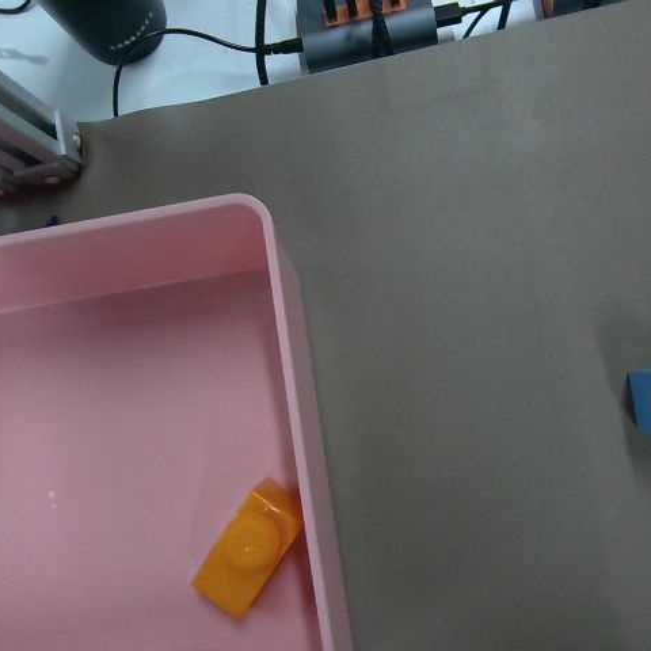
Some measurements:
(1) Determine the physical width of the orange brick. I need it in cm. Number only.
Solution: 2.8
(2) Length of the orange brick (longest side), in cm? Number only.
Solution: 6.4
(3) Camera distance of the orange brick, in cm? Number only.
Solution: 28.3
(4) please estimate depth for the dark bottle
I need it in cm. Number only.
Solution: 44.0
